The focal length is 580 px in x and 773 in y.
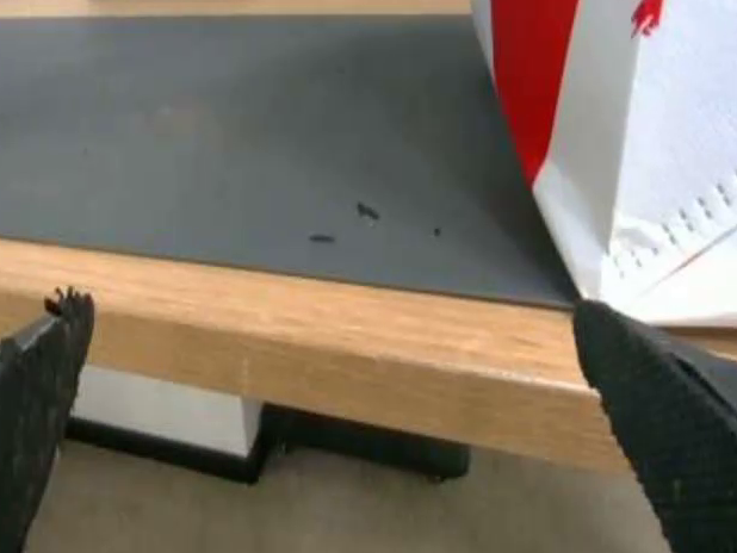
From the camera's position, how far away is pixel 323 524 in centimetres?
125.6

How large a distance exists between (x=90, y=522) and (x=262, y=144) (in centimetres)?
116.4

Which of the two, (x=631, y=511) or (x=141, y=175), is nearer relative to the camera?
(x=141, y=175)

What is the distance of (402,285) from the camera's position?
227 mm

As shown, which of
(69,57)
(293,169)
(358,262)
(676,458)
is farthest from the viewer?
(69,57)

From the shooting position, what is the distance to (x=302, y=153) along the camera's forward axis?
0.33 m

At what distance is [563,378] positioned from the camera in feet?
0.62

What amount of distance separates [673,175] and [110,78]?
1.367 feet

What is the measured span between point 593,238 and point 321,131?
0.614 feet

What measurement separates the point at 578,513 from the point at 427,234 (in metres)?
1.21

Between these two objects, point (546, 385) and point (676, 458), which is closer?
point (676, 458)

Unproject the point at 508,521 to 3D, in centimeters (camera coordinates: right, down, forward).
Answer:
(30.0, 40.0, 128.4)

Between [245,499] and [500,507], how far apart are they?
57.0 cm

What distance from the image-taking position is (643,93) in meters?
0.18

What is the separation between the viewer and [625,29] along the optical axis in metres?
0.18

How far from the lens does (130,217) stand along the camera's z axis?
27.3 centimetres

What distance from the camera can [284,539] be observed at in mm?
1227

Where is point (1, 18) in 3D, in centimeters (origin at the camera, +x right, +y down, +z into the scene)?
(-45.7, -24.4, 68.0)

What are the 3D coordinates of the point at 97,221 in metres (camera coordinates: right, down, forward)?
(-0.133, -0.021, 0.272)

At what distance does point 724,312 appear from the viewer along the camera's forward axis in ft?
0.64

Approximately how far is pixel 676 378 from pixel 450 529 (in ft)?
4.04

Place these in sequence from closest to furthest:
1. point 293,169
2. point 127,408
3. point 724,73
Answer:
point 724,73 < point 293,169 < point 127,408

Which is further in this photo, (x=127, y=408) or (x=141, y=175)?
(x=127, y=408)
